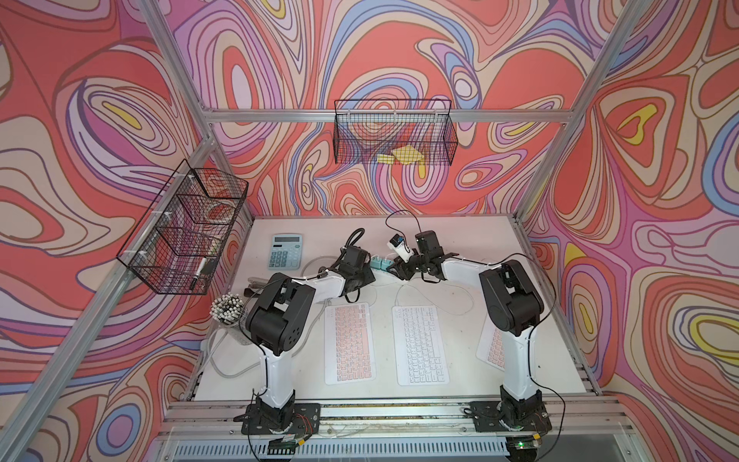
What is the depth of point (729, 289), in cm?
52.7
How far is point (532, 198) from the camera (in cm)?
117.5
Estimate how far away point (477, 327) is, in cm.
91.3
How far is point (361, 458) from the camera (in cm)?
69.9
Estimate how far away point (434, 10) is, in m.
0.741
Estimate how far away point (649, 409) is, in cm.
68.7
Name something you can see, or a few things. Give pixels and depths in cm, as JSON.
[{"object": "middle white keyboard", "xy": [420, 351], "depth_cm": 86.4}, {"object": "yellow sticky notes", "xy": [408, 153], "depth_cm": 92.6}]
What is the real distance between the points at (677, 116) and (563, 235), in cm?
44.4
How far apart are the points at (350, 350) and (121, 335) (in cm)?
55.9
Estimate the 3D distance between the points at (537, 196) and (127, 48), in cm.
136.1
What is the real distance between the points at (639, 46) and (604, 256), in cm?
54.2
